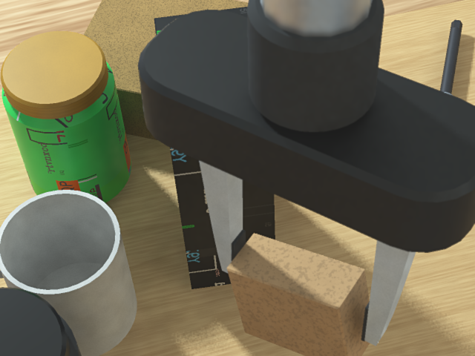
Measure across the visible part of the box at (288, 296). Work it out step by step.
Real size: about 7.0 cm
Edges: (229, 278), (363, 321)
Size in pixels = sqrt((363 - 229)^2 + (321 - 278)^2) = 141 px
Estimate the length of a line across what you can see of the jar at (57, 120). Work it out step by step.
Real size: about 7.5 cm
Edges: (12, 130), (119, 108)
Size in pixels = sqrt((119 - 12)^2 + (130 - 108)^2) = 109 px
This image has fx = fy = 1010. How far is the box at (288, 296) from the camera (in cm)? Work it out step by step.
Distance = focal length * real size / size in pixels = 1010 * 7.0 / 141 = 50.1 cm
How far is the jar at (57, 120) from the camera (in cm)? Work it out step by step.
Distance = focal length * real size / size in pixels = 1010 * 7.5 / 109 = 69.5 cm
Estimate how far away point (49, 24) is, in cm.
87.4
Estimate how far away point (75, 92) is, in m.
0.662
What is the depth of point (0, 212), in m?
0.753
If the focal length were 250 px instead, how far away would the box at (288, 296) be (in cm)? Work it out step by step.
Distance = focal length * real size / size in pixels = 250 * 7.0 / 141 = 12.4 cm
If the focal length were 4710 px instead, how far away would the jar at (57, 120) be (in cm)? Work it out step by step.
Distance = focal length * real size / size in pixels = 4710 * 7.5 / 109 = 324.1 cm
